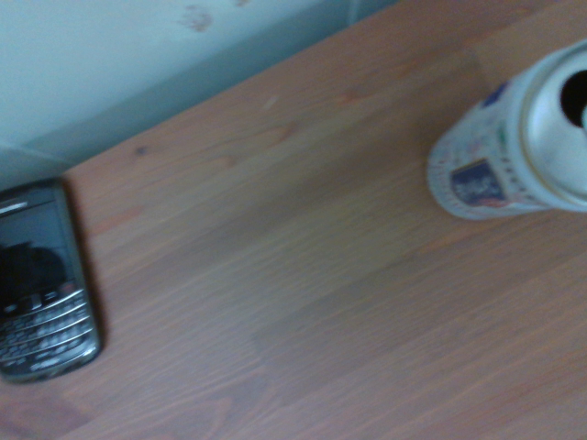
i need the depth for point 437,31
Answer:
36 cm
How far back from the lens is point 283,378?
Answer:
35 cm
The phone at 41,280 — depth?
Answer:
35 cm
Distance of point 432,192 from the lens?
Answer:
34 cm
